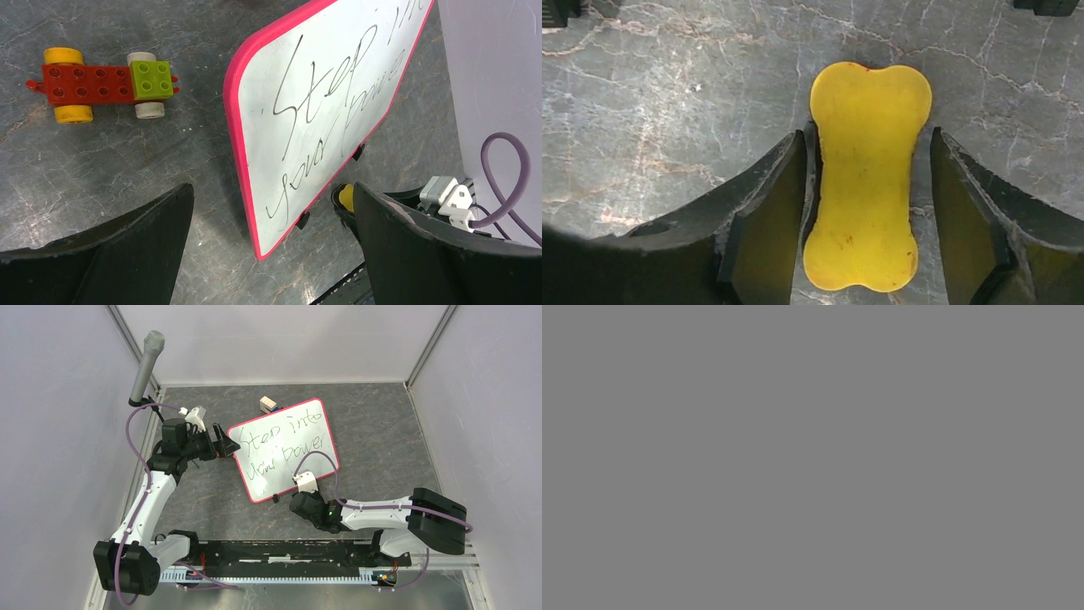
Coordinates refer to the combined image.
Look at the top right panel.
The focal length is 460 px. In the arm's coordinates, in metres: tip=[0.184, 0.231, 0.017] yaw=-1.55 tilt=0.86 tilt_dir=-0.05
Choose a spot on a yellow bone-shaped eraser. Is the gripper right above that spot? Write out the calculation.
Yellow bone-shaped eraser: at (863, 174)
Going straight down, the gripper lands at: (868, 142)
Error right in the picture ≈ -0.002 m
Error up in the picture ≈ -0.009 m
Picture right, in the arm's axes = (cos(yaw), sin(yaw)) = (cos(-1.55), sin(-1.55)) = (0.021, -1.000)
Picture up, in the arm's axes = (-sin(yaw), cos(yaw)) = (1.000, 0.021)
Move = error right · picture right + error up · picture up = -0.002 · (0.021, -1.000) + (-0.009) · (1.000, 0.021) = (-0.009, 0.002) m
Target = tip + move = (0.184, 0.231) + (-0.009, 0.002) = (0.175, 0.233) m
Length of the move = √((-0.009)² + 0.002²) = 0.009 m
Lined up (within 0.02 m)? 0.009 < 0.02, so yes
